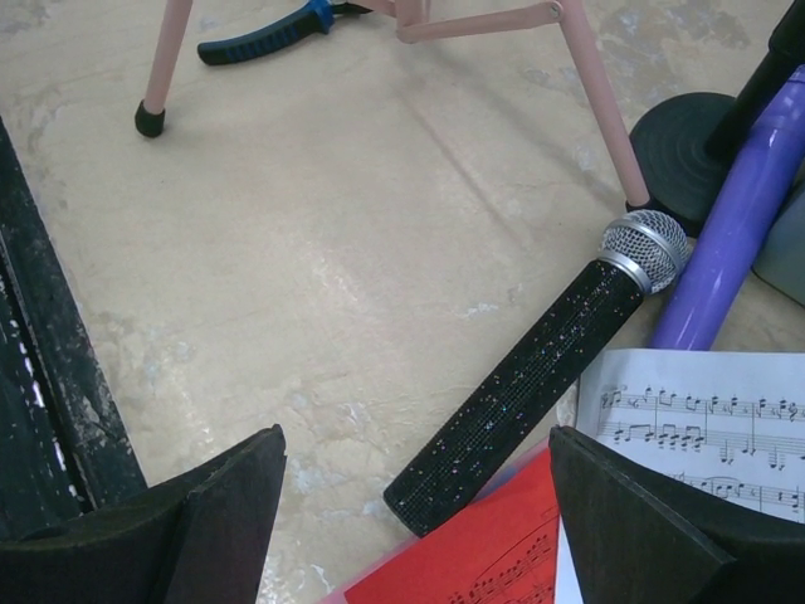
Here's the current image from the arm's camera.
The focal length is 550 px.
Comparing the gripper with the purple microphone, is the gripper the one farther to the right? Answer yes or no.
No
Picture the gripper moving 0.1 meters forward the way it points: would its fingertips end up past the purple microphone? Answer yes or no.
No
